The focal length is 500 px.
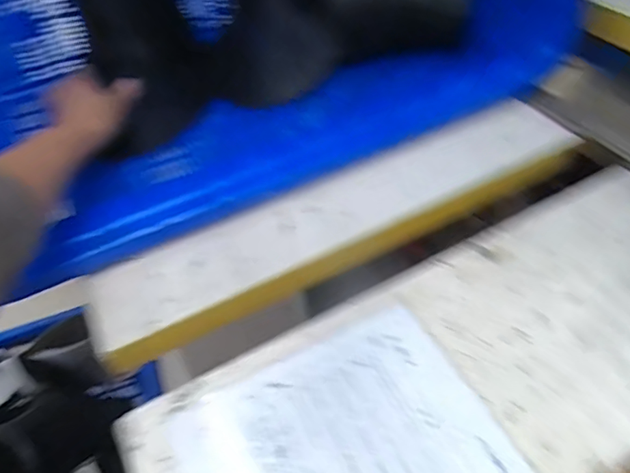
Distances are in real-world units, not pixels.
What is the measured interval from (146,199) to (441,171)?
1.057 feet

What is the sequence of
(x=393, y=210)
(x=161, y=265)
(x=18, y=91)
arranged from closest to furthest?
1. (x=161, y=265)
2. (x=393, y=210)
3. (x=18, y=91)

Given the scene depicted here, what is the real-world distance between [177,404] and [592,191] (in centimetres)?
43.6

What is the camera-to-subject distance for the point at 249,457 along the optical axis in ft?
1.175

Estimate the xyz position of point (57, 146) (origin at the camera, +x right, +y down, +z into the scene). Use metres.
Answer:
(-0.235, -0.082, 0.460)

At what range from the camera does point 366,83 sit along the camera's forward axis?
628 millimetres

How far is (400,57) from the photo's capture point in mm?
622

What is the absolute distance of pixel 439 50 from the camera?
607 mm

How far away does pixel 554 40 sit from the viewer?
1.917 ft

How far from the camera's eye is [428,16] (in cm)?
60.4

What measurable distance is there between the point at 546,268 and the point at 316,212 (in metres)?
0.226

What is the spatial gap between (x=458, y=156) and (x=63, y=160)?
415mm

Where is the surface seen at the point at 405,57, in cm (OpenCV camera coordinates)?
(11.1, -22.0, 62.0)

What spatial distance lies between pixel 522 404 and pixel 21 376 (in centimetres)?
77.1

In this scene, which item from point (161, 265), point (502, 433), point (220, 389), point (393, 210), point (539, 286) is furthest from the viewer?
point (393, 210)

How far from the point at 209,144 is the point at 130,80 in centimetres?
11.6

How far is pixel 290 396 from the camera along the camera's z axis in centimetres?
38.6

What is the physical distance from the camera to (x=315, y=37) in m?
0.650

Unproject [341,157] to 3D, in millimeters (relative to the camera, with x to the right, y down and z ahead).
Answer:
(30, -87, 558)

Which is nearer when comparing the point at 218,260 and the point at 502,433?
the point at 502,433

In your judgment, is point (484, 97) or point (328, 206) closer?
point (328, 206)

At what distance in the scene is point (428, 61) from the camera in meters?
0.610
